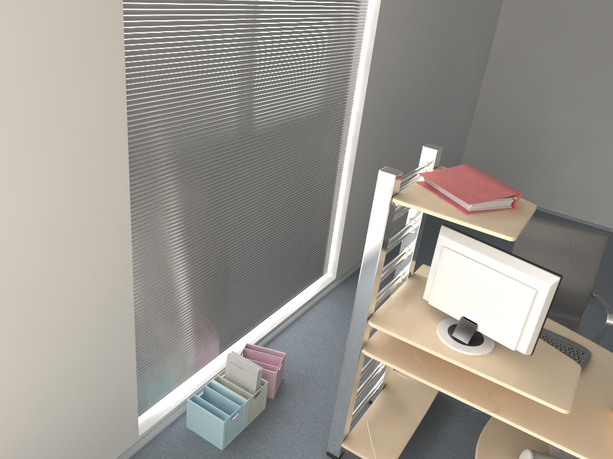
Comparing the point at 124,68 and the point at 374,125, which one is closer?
the point at 124,68

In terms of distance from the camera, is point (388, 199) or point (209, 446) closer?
point (388, 199)

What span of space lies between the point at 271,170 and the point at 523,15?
4.14m

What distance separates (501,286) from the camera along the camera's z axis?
82.8 inches

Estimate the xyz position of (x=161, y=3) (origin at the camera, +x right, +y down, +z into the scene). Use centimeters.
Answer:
(-54, -84, 198)

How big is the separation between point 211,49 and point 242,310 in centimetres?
159

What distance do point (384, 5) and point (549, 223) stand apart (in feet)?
5.56

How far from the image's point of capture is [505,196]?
6.67 feet

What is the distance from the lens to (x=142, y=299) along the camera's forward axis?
2436mm

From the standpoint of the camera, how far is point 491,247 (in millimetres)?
2146

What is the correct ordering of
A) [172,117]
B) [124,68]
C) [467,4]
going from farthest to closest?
[467,4] → [172,117] → [124,68]

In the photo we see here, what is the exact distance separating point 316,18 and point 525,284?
70.5 inches

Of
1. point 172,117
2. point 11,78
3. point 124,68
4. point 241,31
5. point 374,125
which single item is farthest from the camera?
point 374,125

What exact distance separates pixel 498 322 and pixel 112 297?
157 cm

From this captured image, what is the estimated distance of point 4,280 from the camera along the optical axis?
172 cm

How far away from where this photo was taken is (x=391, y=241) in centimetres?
233

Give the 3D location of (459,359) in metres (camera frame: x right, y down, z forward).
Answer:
(0.62, 0.53, 2.14)

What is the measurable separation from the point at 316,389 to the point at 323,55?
196 centimetres

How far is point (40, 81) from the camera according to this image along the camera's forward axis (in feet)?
5.26

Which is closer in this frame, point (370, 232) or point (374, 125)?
point (370, 232)

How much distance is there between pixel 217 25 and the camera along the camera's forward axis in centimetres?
226

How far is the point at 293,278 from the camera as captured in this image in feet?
12.2

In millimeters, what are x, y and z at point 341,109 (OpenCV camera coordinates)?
(230, -789, 3489)
